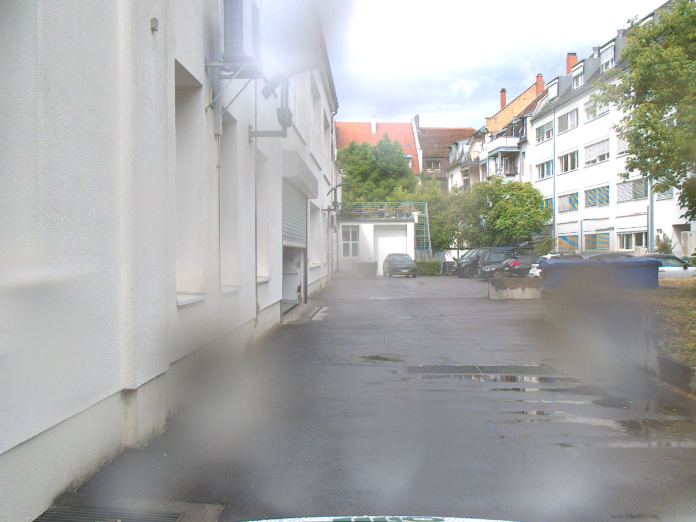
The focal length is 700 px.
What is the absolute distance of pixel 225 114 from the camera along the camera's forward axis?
9394 mm

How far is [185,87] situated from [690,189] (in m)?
8.94

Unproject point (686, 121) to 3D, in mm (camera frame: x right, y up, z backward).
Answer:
(4944, 1945, -10219)

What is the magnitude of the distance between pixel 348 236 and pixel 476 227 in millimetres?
12345

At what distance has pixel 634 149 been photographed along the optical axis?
1264 cm

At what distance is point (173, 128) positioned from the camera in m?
6.64

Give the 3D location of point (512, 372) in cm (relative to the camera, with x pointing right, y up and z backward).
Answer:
(226, -146, -967)

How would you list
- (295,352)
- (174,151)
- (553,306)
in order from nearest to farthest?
(174,151) < (295,352) < (553,306)

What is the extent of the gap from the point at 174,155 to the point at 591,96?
25.9 feet

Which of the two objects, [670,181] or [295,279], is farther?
[295,279]

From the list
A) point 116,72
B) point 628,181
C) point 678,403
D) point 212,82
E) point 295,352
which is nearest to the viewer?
point 116,72

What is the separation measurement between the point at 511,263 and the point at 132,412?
31.5 m

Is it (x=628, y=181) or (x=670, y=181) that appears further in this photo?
(x=628, y=181)

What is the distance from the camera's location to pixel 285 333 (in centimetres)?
1393

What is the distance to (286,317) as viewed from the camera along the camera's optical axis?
56.9ft

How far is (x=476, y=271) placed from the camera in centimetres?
4386

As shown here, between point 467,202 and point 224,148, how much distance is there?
48.7 metres

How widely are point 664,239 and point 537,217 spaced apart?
21061 millimetres

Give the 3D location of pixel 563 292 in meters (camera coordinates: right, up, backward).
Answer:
(4.30, -0.60, -14.01)

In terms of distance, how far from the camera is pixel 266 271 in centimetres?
1392

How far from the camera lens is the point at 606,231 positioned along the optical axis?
158ft

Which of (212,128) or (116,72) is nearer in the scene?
(116,72)

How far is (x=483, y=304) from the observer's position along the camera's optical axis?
20680 millimetres
